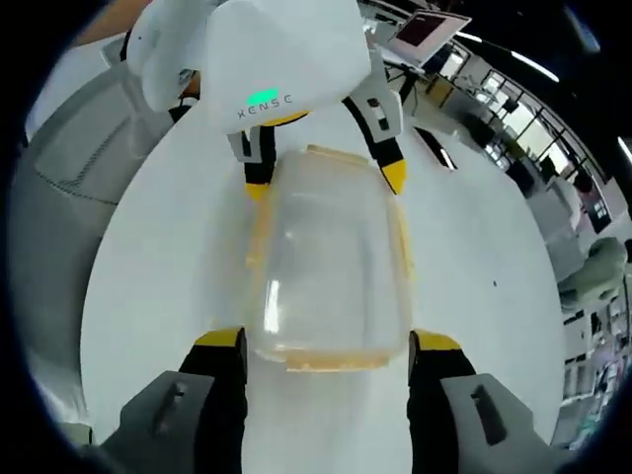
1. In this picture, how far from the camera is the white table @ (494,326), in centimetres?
Approximately 23.0 centimetres.
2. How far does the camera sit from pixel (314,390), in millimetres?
About 149 millimetres from the camera.
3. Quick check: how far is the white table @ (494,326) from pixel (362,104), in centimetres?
35.5 centimetres
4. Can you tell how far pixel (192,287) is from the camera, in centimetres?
16.3 centimetres.
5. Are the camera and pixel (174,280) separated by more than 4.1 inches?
Yep.
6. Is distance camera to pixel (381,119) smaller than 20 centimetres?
Yep.
